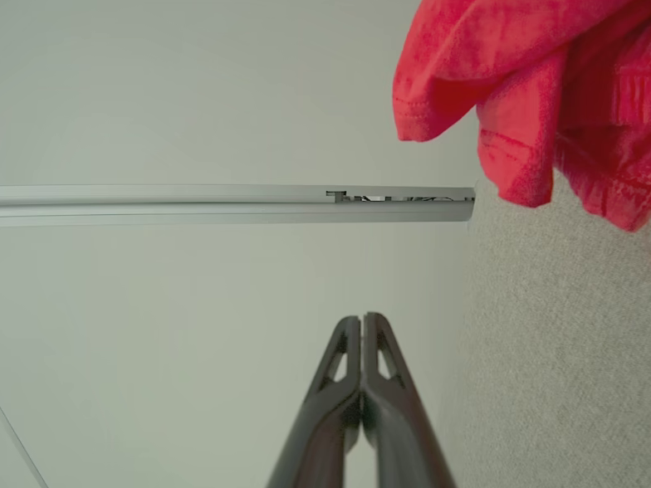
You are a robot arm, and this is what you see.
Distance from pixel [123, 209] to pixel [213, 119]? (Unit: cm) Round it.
20 cm.
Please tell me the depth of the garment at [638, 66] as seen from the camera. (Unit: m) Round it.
0.12 m.
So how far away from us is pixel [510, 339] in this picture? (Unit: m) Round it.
0.27 m.
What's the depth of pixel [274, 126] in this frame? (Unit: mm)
615 mm.
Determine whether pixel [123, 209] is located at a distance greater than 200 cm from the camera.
No.
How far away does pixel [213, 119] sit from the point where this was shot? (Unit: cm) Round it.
61 cm.
